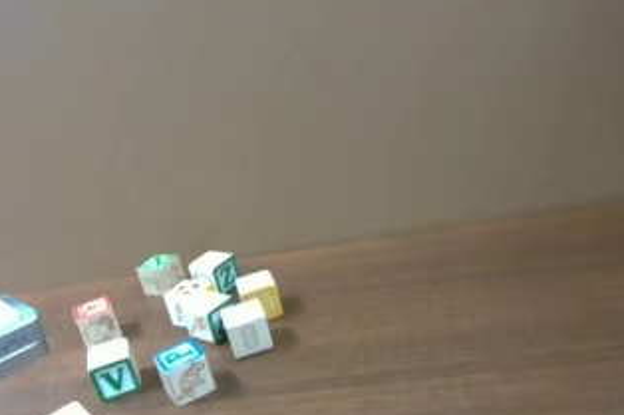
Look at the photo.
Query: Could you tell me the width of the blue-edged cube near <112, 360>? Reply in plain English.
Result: Maybe 1.3 in.
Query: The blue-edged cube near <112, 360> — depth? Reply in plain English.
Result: It's about 17.8 in away.
